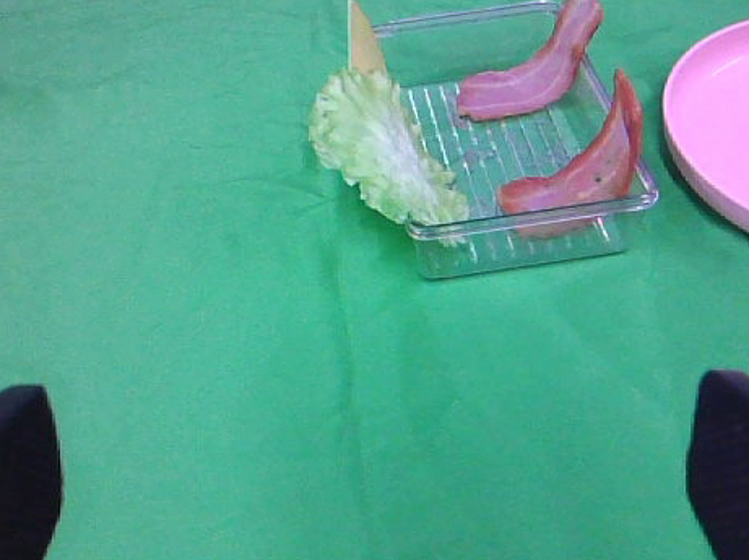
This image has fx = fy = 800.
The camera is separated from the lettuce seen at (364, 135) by 43.9 centimetres.
